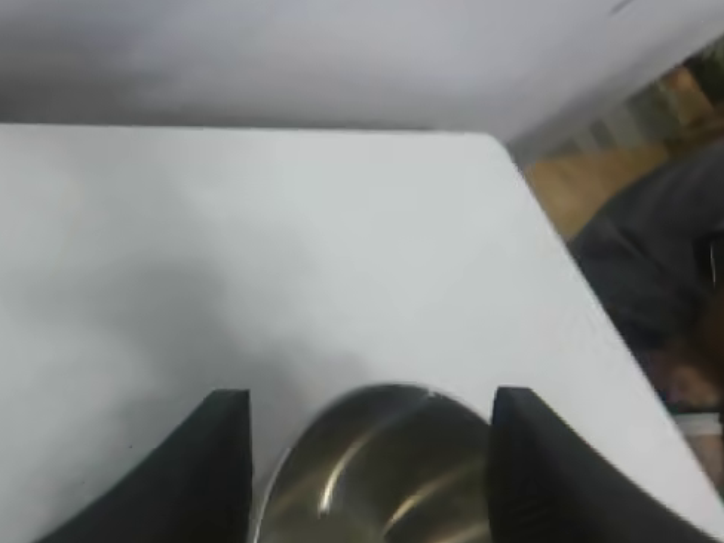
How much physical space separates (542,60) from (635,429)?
0.407 m

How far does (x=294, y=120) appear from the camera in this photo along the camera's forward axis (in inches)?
27.54

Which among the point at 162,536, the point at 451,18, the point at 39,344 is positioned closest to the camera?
the point at 162,536

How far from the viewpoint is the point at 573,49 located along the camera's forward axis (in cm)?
86.5

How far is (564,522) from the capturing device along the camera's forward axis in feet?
0.281

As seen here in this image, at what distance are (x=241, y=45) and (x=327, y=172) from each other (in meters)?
0.112

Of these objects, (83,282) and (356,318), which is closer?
(83,282)

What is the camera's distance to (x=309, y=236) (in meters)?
0.541

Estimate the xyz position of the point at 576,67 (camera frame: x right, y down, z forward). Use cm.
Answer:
(26.0, -24.7, 92.9)

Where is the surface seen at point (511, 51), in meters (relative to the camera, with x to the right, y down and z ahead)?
(0.152, -0.226, 0.785)

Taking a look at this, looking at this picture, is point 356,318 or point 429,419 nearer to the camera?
point 429,419

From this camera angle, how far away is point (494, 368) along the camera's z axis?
612 mm

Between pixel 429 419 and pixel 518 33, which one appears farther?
pixel 518 33

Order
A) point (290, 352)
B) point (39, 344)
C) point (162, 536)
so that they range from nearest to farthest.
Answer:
1. point (162, 536)
2. point (39, 344)
3. point (290, 352)

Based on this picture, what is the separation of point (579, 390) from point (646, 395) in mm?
135

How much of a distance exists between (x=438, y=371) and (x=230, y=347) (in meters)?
0.174

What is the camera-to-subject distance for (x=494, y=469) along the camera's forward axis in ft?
0.391

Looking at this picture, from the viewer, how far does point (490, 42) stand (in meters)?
0.736

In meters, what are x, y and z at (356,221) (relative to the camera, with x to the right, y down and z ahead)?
(-0.004, -0.038, 0.586)

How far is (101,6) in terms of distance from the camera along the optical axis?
435 millimetres

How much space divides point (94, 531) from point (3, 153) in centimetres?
38.6

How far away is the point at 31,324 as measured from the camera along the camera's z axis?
382mm

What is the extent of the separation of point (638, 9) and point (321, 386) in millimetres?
605
